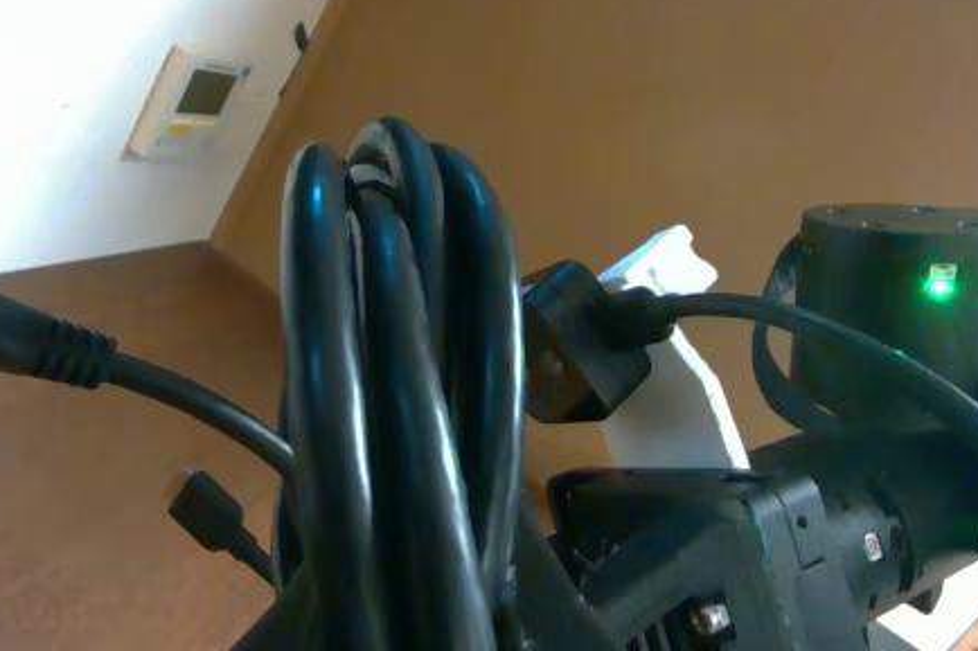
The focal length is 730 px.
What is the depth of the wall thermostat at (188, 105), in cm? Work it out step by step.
Physical size ≈ 11.9 cm
Edges: (164, 158), (211, 58)
Size in pixels = √((211 - 164)² + (158 - 58)²) = 110 px
Distance = focal length × physical size / size in pixels = 730 × 11.9 / 110 = 79.0 cm
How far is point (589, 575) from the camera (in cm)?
15.8
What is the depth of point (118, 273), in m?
0.810
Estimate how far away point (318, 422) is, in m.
0.063
